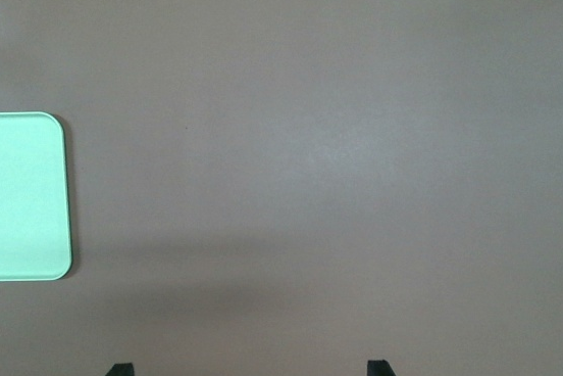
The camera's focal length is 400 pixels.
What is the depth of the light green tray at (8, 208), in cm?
64.1
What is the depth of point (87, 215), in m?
0.633
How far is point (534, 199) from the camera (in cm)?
62.6
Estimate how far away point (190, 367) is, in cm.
65.7
